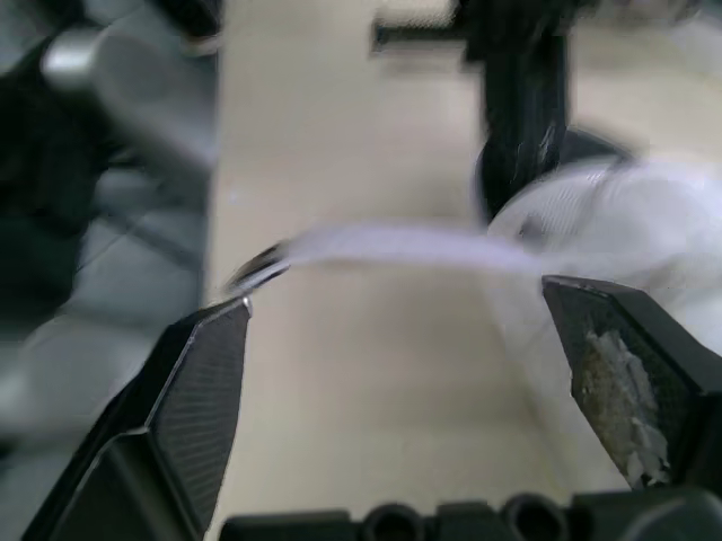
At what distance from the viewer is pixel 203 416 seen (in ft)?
0.233

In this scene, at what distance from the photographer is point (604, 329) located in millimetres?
77

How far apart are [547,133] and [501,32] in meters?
0.042

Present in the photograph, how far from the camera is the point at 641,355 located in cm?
6.8

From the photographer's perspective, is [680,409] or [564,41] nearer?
[680,409]

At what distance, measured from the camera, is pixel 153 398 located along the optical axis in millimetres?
62

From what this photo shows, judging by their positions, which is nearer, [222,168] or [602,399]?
[602,399]

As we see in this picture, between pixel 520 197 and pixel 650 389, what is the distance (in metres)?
0.089

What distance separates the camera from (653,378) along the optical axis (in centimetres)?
6.5

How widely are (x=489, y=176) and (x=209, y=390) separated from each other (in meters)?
0.133

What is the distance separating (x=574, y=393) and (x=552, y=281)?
1.05 inches

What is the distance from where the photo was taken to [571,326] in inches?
3.49

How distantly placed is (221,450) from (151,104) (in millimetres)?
358

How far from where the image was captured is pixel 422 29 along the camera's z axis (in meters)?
0.177

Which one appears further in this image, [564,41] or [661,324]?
[564,41]

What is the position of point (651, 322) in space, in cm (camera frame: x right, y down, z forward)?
(4.7, 0.8, 7.1)

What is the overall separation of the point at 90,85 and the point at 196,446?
0.364 meters

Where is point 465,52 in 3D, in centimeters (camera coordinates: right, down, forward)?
(4.1, -9.1, 17.5)

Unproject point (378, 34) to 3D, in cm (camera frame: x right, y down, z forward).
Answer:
(0.6, -10.4, 18.5)

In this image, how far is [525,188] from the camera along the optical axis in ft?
0.528

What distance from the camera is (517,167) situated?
16.0 centimetres
